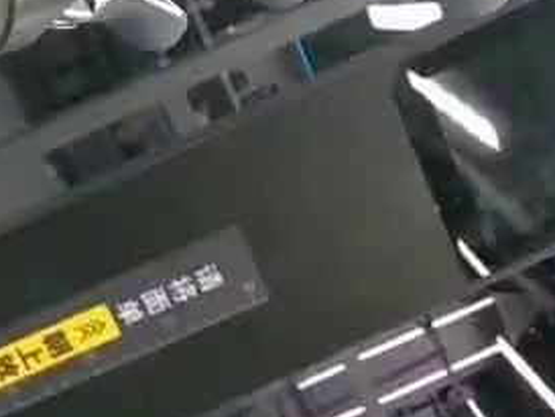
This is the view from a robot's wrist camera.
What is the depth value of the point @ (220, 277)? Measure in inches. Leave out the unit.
18.4
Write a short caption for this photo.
A tilted view of a dark, flat surface with a yellow label and white Chinese characters, beside glossy panels reflecting bright lights.
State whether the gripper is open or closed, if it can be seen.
Can't tell; no gripper is clearly visible
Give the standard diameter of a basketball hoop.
18 inches (about 46 cm)
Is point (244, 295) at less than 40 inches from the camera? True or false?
true
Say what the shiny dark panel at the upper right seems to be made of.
Glass or glossy plastic
